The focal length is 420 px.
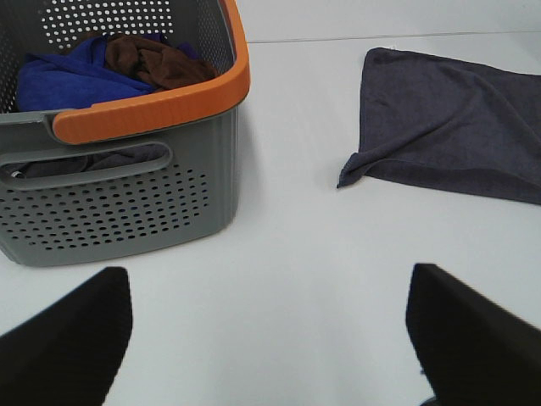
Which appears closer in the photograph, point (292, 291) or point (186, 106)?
point (186, 106)

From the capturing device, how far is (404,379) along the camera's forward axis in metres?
0.356

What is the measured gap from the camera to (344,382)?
353 millimetres

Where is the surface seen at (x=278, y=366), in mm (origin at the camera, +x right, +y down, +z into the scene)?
(7, 137, 358)

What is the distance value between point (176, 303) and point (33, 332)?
31.8 centimetres

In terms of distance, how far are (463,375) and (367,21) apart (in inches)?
30.48

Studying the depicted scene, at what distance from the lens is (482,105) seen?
59.4 cm

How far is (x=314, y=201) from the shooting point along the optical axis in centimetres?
47.6

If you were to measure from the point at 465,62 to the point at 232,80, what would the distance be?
532 mm

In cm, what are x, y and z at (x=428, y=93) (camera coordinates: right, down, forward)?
(23.3, -16.1, 61.4)

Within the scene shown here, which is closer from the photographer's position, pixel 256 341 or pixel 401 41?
pixel 256 341

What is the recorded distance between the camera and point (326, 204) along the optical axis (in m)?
0.474

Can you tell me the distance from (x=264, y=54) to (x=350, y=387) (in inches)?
20.26

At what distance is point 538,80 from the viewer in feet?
2.113

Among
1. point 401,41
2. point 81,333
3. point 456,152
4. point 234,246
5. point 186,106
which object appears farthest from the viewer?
point 401,41

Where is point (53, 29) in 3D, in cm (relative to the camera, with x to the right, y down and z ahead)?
(-29.5, -23.7, 56.4)

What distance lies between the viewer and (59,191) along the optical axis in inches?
12.48

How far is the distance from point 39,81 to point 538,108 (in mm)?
660

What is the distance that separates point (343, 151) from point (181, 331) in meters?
0.293

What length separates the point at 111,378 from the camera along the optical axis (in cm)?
11.0

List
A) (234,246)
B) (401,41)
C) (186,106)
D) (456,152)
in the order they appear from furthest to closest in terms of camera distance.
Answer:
(401,41), (456,152), (234,246), (186,106)

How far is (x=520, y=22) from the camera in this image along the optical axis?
2.558 feet
